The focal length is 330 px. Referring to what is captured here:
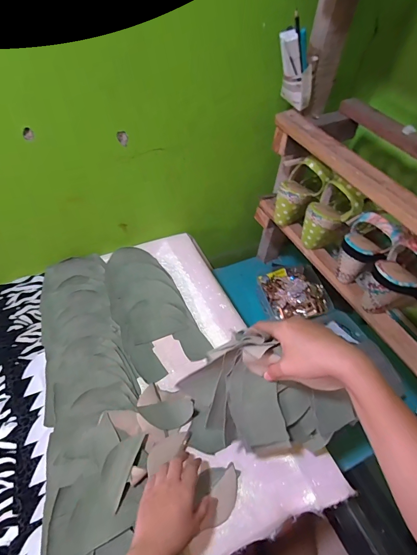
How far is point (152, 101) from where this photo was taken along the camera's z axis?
604mm

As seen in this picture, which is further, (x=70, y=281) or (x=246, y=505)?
(x=70, y=281)

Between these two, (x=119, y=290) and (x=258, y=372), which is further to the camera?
(x=119, y=290)

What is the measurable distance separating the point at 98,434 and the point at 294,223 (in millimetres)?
544

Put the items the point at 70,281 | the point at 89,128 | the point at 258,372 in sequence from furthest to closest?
the point at 70,281, the point at 89,128, the point at 258,372

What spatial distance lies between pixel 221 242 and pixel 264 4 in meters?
0.527

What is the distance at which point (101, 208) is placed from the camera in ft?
2.258

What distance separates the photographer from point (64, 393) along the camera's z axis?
1.820 feet

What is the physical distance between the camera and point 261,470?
515 millimetres

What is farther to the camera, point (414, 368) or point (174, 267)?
point (174, 267)

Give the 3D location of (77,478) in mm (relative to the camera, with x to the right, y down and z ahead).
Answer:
(-190, 291, 470)

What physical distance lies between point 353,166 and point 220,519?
0.571 metres

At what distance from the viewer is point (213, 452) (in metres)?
0.530

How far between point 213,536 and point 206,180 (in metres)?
0.677

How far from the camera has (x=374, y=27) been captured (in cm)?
68.8

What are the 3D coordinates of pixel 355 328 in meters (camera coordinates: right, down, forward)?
(0.350, 0.123, 0.789)

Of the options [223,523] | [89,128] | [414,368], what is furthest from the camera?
[89,128]

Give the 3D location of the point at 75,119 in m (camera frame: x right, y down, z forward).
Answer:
(-0.227, -0.269, 0.564)

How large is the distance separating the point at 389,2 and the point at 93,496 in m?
1.007

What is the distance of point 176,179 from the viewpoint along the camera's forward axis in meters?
0.739

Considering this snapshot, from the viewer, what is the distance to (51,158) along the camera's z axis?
22.75 inches

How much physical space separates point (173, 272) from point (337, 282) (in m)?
0.347

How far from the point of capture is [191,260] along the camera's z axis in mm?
765
